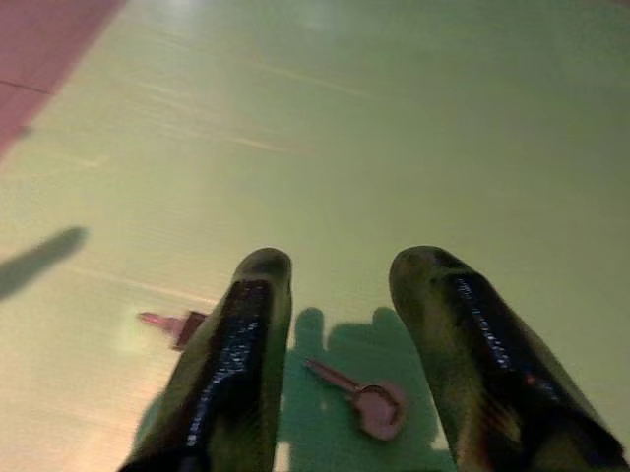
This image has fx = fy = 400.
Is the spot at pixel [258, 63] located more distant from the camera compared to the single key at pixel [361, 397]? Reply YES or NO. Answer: YES
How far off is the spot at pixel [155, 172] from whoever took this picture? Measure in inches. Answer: The depth is 9.3 in.
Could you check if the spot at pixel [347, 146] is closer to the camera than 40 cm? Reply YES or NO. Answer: YES
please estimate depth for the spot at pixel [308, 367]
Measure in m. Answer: 0.187 m or so.
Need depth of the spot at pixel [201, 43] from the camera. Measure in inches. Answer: I'd estimate 11.7 in.
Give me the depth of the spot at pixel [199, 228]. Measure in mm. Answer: Estimated at 221 mm.
